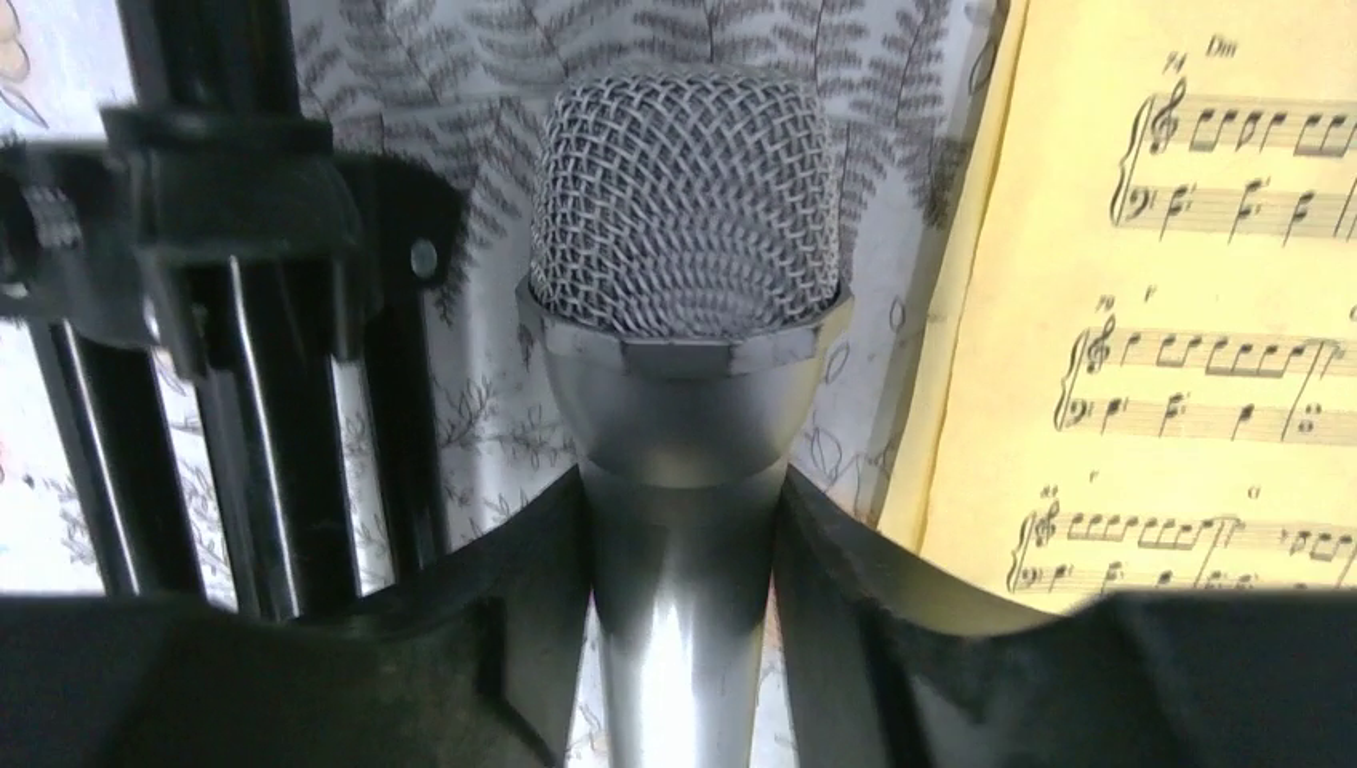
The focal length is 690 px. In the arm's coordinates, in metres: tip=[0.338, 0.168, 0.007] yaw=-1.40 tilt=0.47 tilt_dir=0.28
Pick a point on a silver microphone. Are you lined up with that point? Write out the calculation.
Silver microphone: at (685, 303)
Where the gripper would land: (681, 476)
Gap right in the image ~ 0.005 m
Gap up in the image ~ 0.052 m
Image right, in the arm's axes = (cos(yaw), sin(yaw)) = (cos(-1.40), sin(-1.40)) = (0.170, -0.985)
Image up, in the arm's axes = (-sin(yaw), cos(yaw)) = (0.985, 0.170)
Move = gap right * image right + gap up * image up = 0.005 * (0.170, -0.985) + 0.052 * (0.985, 0.170) = (0.052, 0.004) m
Target = tip + move = (0.338, 0.168) + (0.052, 0.004) = (0.390, 0.172) m
Length of the move = sqrt(0.052**2 + 0.004**2) = 0.052 m
Lined up (within 0.02 m)? 0.052 >= 0.02, so no
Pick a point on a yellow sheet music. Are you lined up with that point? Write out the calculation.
Yellow sheet music: at (1146, 468)
Where the gripper would land: (681, 476)
Gap right in the image ~ 0.099 m
Gap up in the image ~ 0.003 m
Image right, in the arm's axes = (cos(yaw), sin(yaw)) = (cos(-1.40), sin(-1.40)) = (0.170, -0.985)
Image up, in the arm's axes = (-sin(yaw), cos(yaw)) = (0.985, 0.170)
Move = gap right * image right + gap up * image up = 0.099 * (0.170, -0.985) + 0.003 * (0.985, 0.170) = (0.020, -0.097) m
Target = tip + move = (0.338, 0.168) + (0.020, -0.097) = (0.358, 0.071) m
Length of the move = sqrt(0.020**2 + (-0.097)**2) = 0.099 m
Lined up (within 0.02 m)? 0.099 >= 0.02, so no
